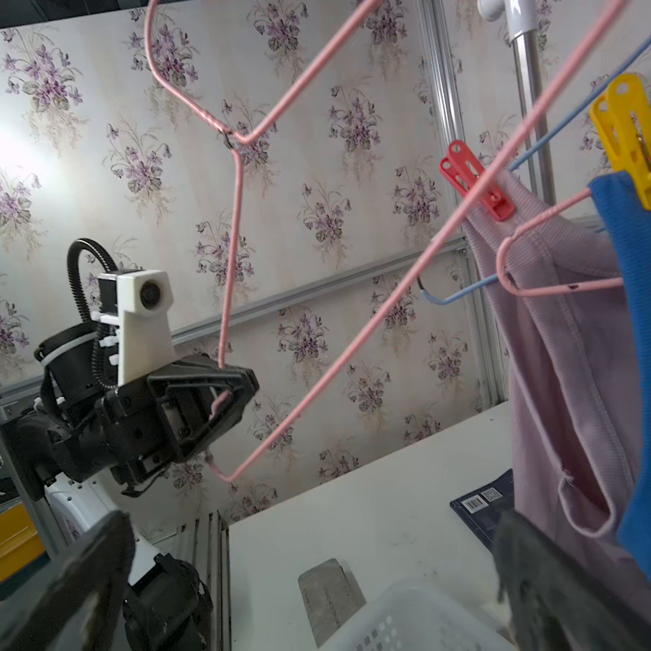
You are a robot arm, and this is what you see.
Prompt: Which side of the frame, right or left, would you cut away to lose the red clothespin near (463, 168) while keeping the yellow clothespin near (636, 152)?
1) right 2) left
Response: 2) left

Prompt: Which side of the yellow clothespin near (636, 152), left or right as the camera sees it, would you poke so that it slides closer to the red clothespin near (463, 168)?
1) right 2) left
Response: 1) right

